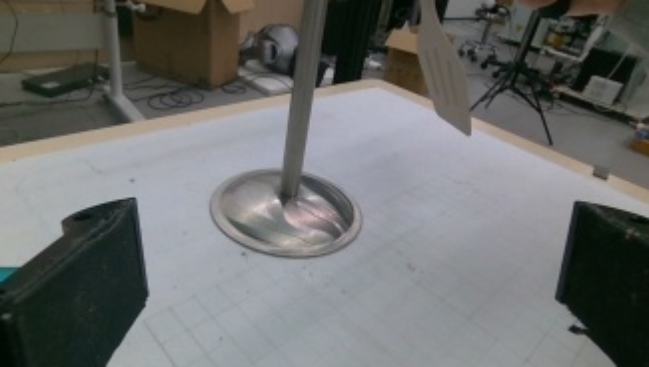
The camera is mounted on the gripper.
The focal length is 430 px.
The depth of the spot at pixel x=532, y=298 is 387 mm.
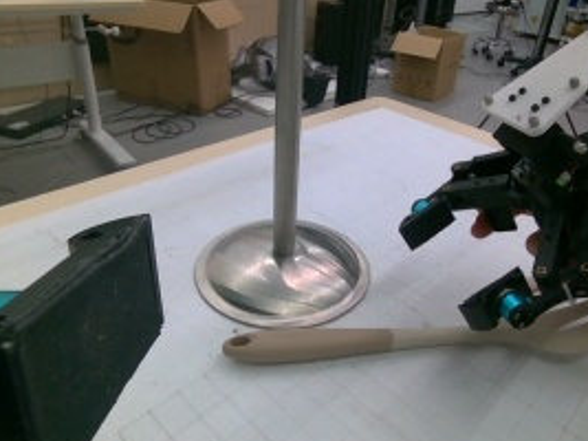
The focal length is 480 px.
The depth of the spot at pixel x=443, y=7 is 3482 mm.
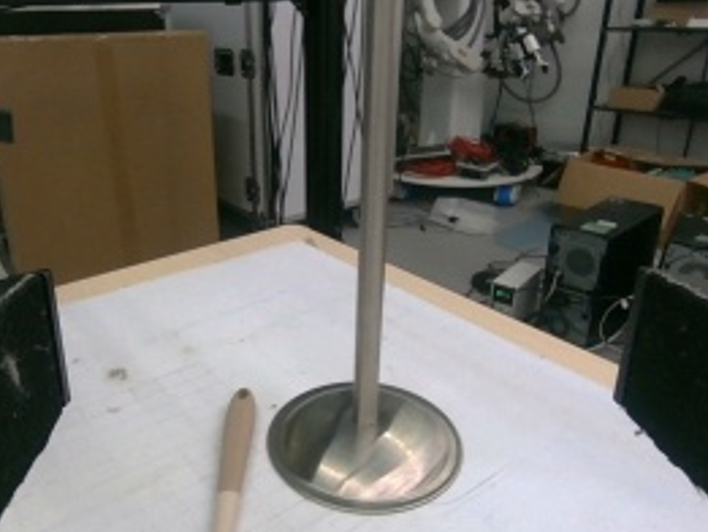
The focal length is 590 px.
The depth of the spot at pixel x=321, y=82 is 1519 mm.
